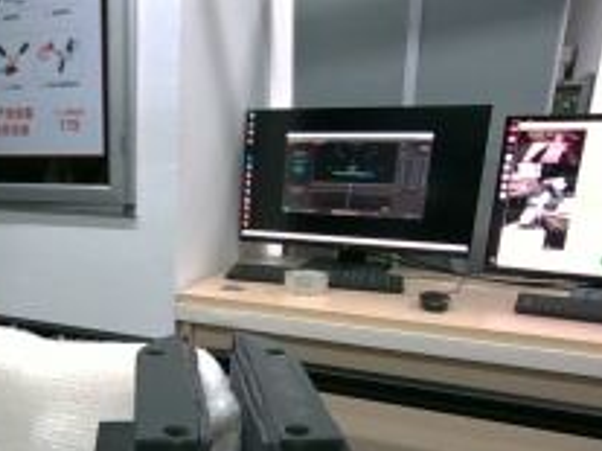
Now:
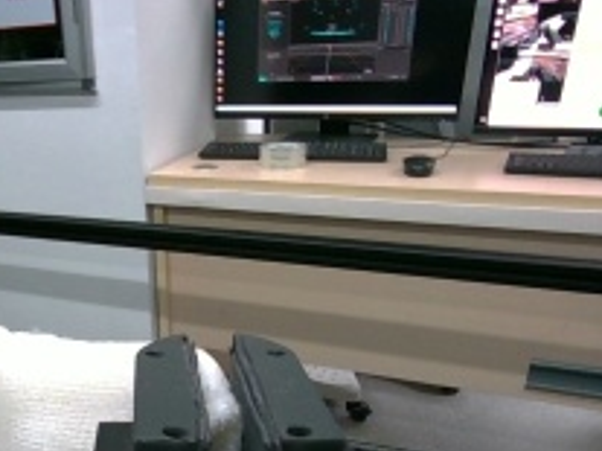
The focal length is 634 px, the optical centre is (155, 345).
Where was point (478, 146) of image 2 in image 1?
[488, 284]
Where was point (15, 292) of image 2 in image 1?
hidden
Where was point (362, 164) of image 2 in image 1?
[379, 295]
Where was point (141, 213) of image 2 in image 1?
[170, 328]
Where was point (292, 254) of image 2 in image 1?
[318, 383]
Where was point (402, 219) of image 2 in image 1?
[419, 351]
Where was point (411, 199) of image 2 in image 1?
[427, 332]
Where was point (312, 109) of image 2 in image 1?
[332, 239]
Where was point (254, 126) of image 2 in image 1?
[275, 249]
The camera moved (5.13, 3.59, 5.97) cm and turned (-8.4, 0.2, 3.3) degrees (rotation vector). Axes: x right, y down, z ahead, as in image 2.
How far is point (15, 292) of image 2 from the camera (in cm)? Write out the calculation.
Match in image 1: hidden, so can't triangulate
Depth ≈ 170.4 cm
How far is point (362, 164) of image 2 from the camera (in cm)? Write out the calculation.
Match in image 1: (379, 295)
Lens distortion: small
Without the rotation = (379, 295) rotated by (8.4, -0.2, -3.3) degrees = (376, 187)
Disparity in y = 187 - 164 = 23 px
Pixels from centre = 187 - 345 = -158 px
Depth = (focal length * move down - pixels from centre * move ahead) / disparity = (634 * 3.59 - (-158) * 5.97) / 23 = (2276.06 - (-943.26)) / 23 = 3219.32 / 23 = 140.0 cm
